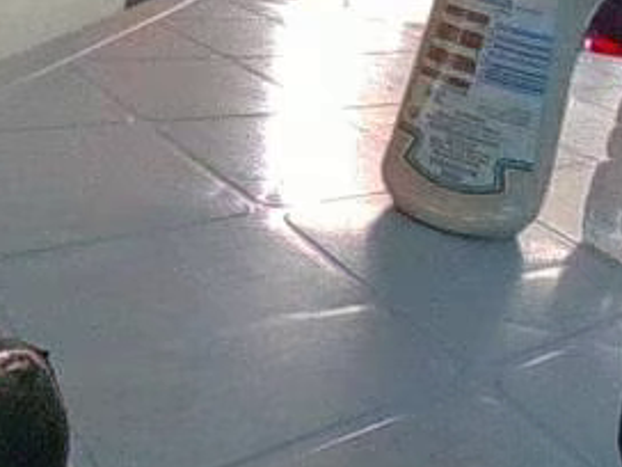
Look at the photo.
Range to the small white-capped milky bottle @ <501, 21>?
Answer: 30.4 cm
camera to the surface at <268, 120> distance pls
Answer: 43.5 cm
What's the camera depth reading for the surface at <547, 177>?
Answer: 32.9 cm
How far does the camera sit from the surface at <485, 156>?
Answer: 31.7 cm
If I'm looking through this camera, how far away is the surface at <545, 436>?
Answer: 21.6 cm
